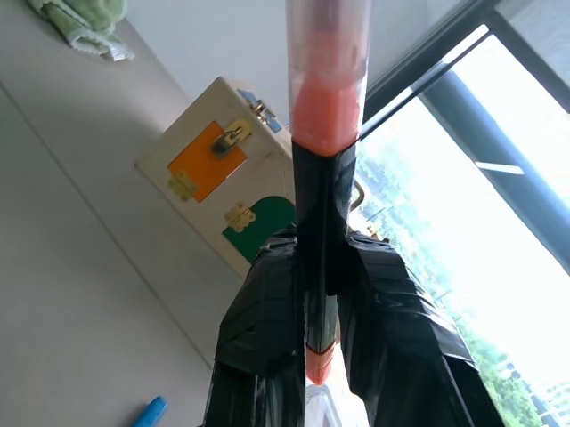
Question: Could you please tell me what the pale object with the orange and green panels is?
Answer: It is a wooden box with small doors and metal latches.

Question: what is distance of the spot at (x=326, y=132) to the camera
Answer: roughly 0.064 meters

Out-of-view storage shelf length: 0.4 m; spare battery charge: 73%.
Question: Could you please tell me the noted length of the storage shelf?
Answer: The storage shelf's noted length is 0.4 m.

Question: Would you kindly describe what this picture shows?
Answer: A black-wrapped gripper is in front of a long red, black and clear object, with a wooden latch box, a green cloth and a blue item on a pale surface beside a bright window.

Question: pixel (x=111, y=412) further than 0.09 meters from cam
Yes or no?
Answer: yes

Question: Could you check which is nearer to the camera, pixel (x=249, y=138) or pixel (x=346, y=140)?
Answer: pixel (x=346, y=140)

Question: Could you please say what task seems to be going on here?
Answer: The gripper seems to be handling a long, slim object with red and clear parts above a pale surface.

